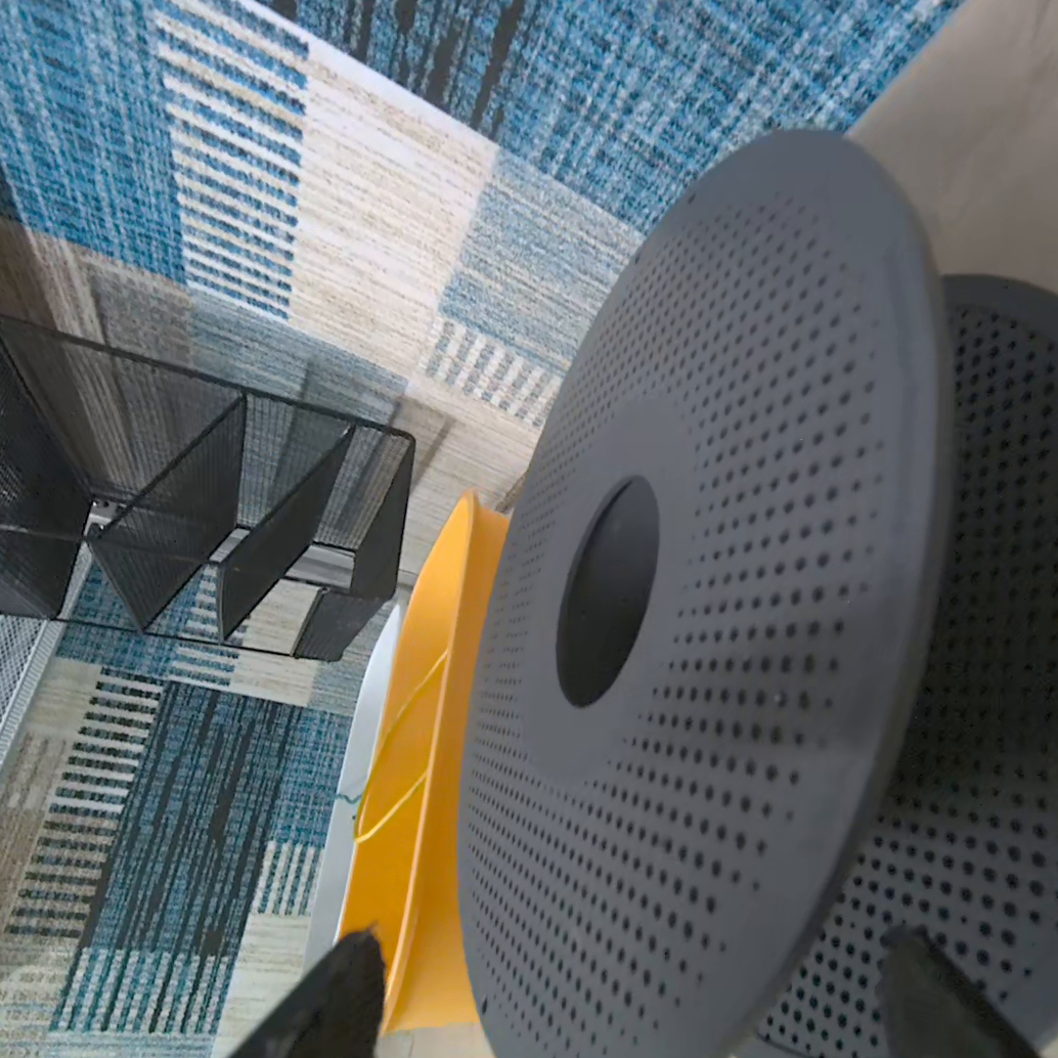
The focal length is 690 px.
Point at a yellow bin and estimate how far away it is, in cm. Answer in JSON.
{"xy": [422, 978], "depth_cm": 25.8}
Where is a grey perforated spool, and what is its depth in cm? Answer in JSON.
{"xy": [667, 795], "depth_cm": 11.7}
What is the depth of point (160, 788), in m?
0.740
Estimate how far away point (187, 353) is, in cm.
51.5
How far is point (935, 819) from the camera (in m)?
0.145
